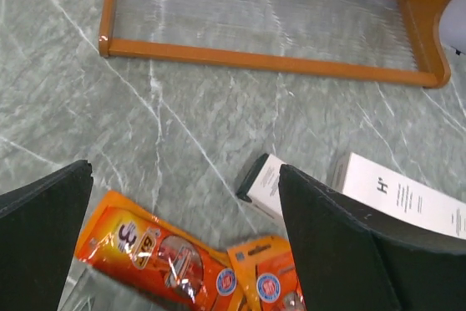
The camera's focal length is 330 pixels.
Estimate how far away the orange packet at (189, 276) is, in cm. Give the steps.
Real size ~ 18.1 cm
Endpoints: (89, 220), (247, 308)
Size in pixels = sqrt((247 - 89)**2 + (308 - 220)**2) = 181 px
Depth = focal length * real size / size in pixels = 330 * 18.1 / 181 = 33.0 cm
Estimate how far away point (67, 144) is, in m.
0.372
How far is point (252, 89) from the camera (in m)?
0.444
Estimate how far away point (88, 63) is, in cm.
41.7
